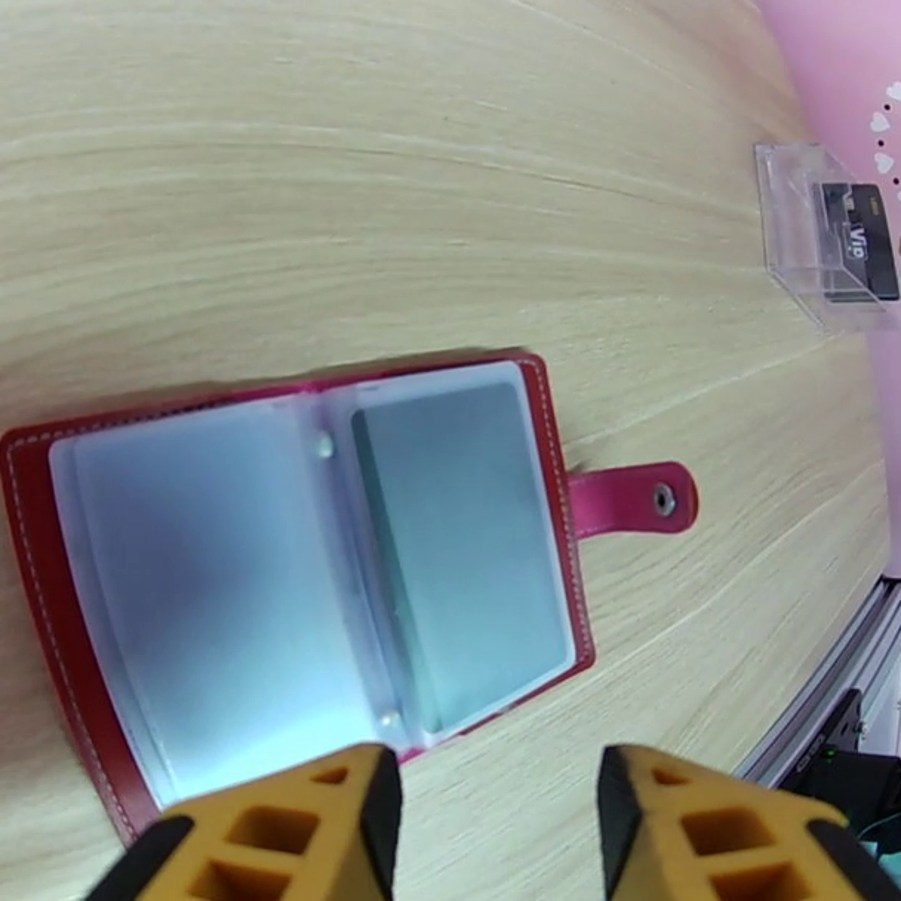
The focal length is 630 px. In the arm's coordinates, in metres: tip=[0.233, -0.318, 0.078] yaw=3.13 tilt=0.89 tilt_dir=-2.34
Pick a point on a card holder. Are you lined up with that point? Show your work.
Card holder: at (288, 574)
Spot straight below the gripper: (326, 692)
Offset right in the image ~ -0.009 m
Offset up in the image ~ 0.029 m
Image right, in the arm's axes = (cos(yaw), sin(yaw)) = (cos(3.13), sin(3.13)) = (-1.000, 0.012)
Image up, in the arm's axes = (-sin(yaw), cos(yaw)) = (-0.012, -1.000)
Move = offset right * image right + offset up * image up = -0.009 * (-1.000, 0.012) + 0.029 * (-0.012, -1.000) = (0.009, -0.029) m
Goal = tip + move = (0.233, -0.318) + (0.009, -0.029) = (0.242, -0.347) m
Distance to move = sqrt(0.009**2 + (-0.029)**2) = 0.030 m
Lined up (within 0.02 m)? 0.030 >= 0.02, so no
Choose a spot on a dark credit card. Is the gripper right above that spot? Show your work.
Dark credit card: at (855, 208)
Spot straight below the gripper: (326, 692)
Offset right in the image ~ 0.331 m
Offset up in the image ~ 0.251 m
Image right, in the arm's axes = (cos(yaw), sin(yaw)) = (cos(3.13), sin(3.13)) = (-1.000, 0.012)
Image up, in the arm's axes = (-sin(yaw), cos(yaw)) = (-0.012, -1.000)
Move = offset right * image right + offset up * image up = 0.331 * (-1.000, 0.012) + 0.251 * (-0.012, -1.000) = (-0.334, -0.247) m
Goal = tip + move = (0.233, -0.318) + (-0.334, -0.247) = (-0.101, -0.565) m
Distance to move = sqrt((-0.334)**2 + (-0.247)**2) = 0.415 m
Lined up (within 0.02 m)? 0.415 >= 0.02, so no
